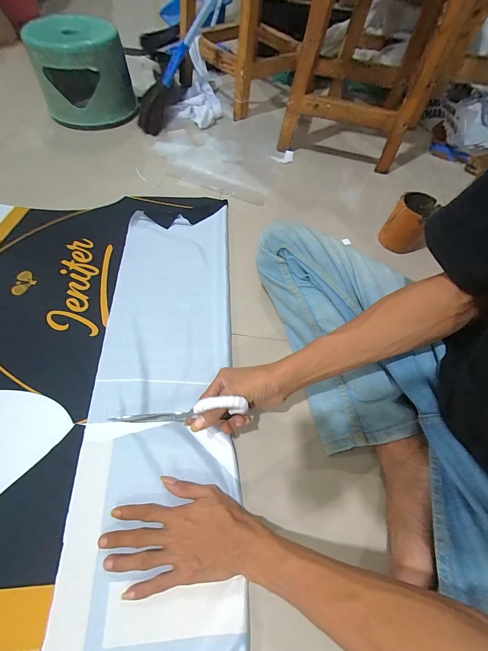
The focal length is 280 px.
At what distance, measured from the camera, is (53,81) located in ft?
2.581

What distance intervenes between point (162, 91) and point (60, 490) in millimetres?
1146

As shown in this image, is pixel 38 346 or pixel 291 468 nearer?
pixel 291 468

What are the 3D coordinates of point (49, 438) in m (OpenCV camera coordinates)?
(-0.279, 0.162, 0.386)

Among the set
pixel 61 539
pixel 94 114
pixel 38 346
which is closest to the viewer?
pixel 61 539

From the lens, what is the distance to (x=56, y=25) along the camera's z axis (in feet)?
2.537

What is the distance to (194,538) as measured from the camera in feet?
1.030

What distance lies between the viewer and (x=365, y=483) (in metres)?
0.388

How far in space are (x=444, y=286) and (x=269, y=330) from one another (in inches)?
10.43

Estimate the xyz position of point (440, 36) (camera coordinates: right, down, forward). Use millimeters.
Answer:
(422, -620, 610)

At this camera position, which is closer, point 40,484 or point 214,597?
point 214,597

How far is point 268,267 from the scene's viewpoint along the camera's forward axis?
477 mm

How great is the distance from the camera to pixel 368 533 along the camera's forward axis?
1.176ft

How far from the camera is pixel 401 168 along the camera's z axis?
834mm

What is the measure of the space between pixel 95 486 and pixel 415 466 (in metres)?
0.421

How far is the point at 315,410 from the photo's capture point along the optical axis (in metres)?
0.421

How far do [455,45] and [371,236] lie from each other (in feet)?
2.503

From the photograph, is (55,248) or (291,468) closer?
(291,468)

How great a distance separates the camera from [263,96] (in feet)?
3.296

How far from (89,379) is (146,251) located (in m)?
0.286

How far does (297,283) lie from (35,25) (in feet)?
3.363

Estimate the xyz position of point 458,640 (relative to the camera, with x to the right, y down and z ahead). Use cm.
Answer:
(13.2, 19.3, 17.0)

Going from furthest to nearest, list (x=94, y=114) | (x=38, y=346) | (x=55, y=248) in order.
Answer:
1. (x=94, y=114)
2. (x=55, y=248)
3. (x=38, y=346)
